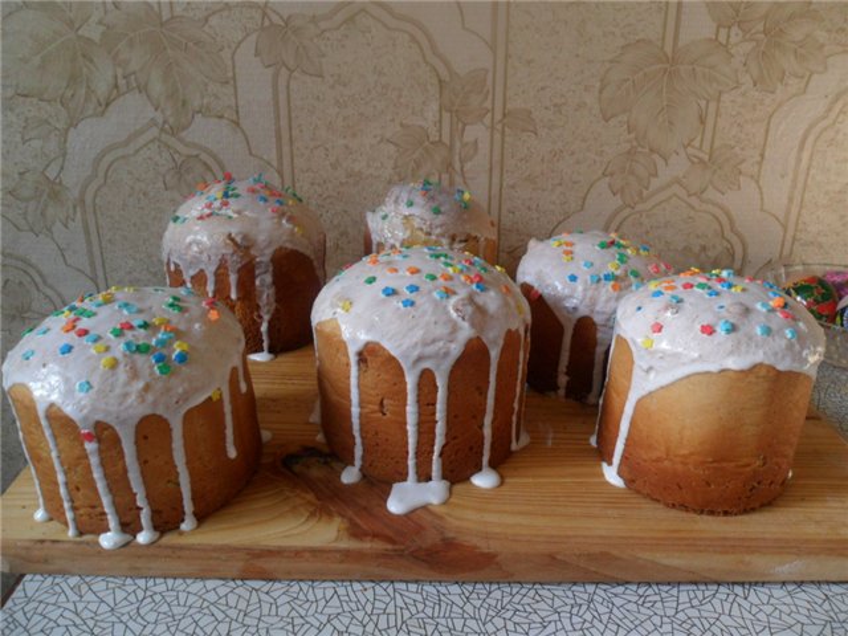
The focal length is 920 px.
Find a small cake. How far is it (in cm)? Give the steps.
Position in the image: (422, 371)
Opposite edges: (419, 249), (424, 504)
Apparent size = sqrt((424 - 419)^2 + (504 - 249)^2) = 255 px
True size: about 12.5 cm
Distance = focal length * true size / apparent size = 920 * 12.5 / 255 = 45.1 cm
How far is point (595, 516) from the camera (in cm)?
43.5
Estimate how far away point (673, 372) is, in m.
0.425
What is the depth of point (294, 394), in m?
0.529
